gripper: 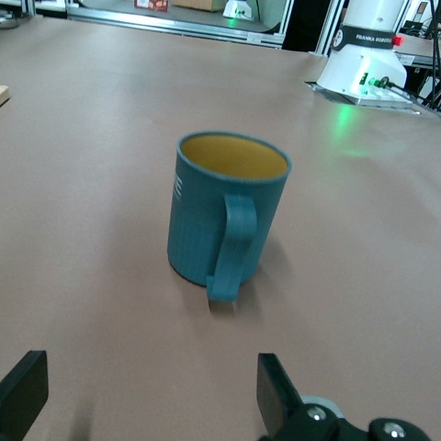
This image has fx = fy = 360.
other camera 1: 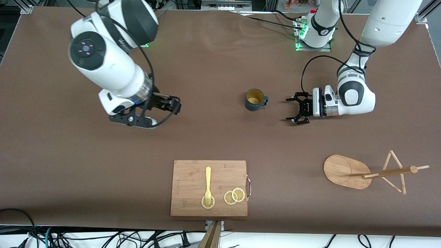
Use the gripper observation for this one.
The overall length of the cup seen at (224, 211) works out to 122 mm.
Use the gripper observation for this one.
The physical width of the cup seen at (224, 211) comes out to 72 mm.
